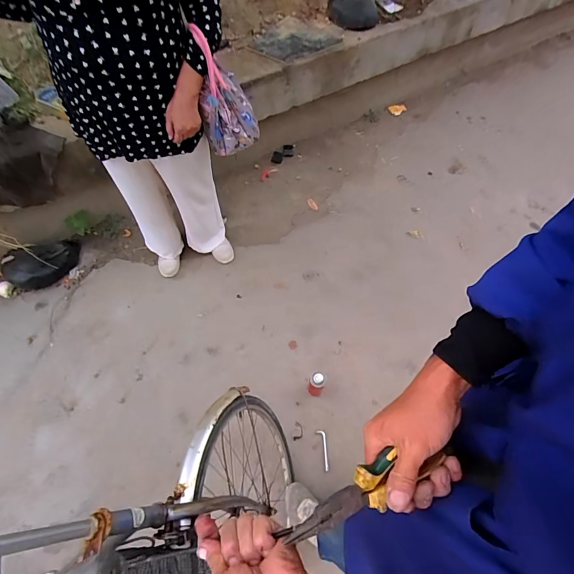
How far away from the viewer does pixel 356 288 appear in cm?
151.0

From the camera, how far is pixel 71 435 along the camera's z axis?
115.7 cm

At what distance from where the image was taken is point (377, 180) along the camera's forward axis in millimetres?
1801

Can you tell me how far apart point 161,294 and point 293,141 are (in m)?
1.00

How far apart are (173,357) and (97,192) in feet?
2.44

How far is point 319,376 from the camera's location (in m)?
1.17

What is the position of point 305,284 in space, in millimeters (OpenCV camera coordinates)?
(78, -10, 1496)

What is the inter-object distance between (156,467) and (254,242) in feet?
3.14

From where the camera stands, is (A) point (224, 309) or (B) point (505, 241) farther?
(B) point (505, 241)

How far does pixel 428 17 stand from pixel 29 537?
2.44m

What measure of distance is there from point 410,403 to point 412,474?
0.213ft

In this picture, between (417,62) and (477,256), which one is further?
(417,62)

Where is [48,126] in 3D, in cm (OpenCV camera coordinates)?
(-82.7, -55.5, 120.9)

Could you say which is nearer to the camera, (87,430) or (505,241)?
(87,430)

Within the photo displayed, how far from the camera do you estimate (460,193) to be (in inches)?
69.07

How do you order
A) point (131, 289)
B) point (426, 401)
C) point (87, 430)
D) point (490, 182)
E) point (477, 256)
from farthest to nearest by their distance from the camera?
1. point (490, 182)
2. point (477, 256)
3. point (131, 289)
4. point (87, 430)
5. point (426, 401)

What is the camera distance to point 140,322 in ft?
4.46

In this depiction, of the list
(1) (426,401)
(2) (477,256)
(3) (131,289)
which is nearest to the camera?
(1) (426,401)

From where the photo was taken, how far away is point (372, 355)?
4.467 feet

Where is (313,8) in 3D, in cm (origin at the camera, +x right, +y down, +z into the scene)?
(11.7, -125.6, 157.1)

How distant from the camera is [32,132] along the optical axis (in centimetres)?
114.7

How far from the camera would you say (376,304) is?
4.851ft

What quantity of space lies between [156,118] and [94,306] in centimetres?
84.0
